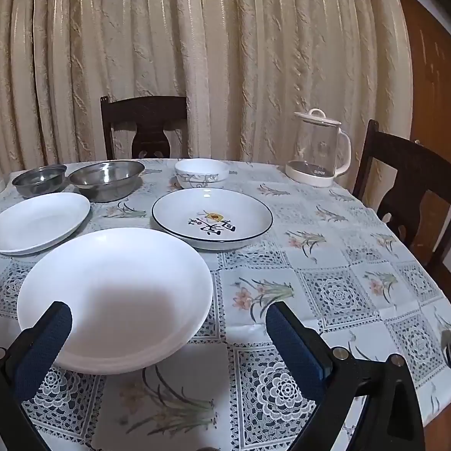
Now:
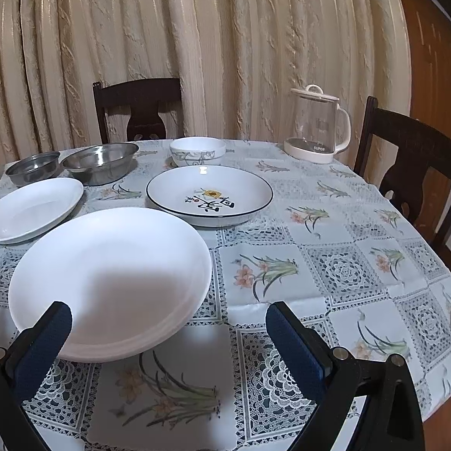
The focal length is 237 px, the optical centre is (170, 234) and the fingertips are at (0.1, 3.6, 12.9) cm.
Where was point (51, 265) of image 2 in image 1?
[57, 279]
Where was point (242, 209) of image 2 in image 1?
[243, 234]
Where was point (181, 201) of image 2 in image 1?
[185, 223]
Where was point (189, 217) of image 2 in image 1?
[192, 240]
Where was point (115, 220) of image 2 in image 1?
[120, 240]
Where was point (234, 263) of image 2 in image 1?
[234, 286]
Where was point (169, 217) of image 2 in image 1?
[172, 239]
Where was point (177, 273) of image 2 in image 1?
[178, 294]
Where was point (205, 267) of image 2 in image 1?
[206, 289]
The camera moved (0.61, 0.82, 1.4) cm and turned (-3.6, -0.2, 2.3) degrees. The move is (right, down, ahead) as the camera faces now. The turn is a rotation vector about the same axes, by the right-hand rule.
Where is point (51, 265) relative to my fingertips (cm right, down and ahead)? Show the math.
In image 1: (57, 279)
Lens distortion: too large to triangulate
Estimated depth ≈ 24.2 cm
Right of the camera ≈ -13.5 cm
Down from the camera ≈ 3.4 cm
From the fingertips = (right, down, depth) − fingertips = (-13.5, 3.4, 24.2) − (0.1, 3.6, 12.9) = (-13.6, -0.2, 11.3) cm
If I closed now, would that point be between the fingertips? no
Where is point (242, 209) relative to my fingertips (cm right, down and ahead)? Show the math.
In image 1: (243, 234)
Lens distortion: small
Without the rotation = (243, 234) rotated by (3.6, 0.2, -2.3) degrees = (244, 216)
Parallax in y = 216 − 209 = 7 px, too small to triangulate
Estimated depth ≈ 31.9 cm
Right of the camera ≈ 10.0 cm
Down from the camera ≈ -3.5 cm
From the fingertips = (right, down, depth) − fingertips = (10.0, -3.5, 31.9) − (0.1, 3.6, 12.9) = (9.9, -7.1, 19.0) cm
If I closed now, would that point be between the fingertips? no
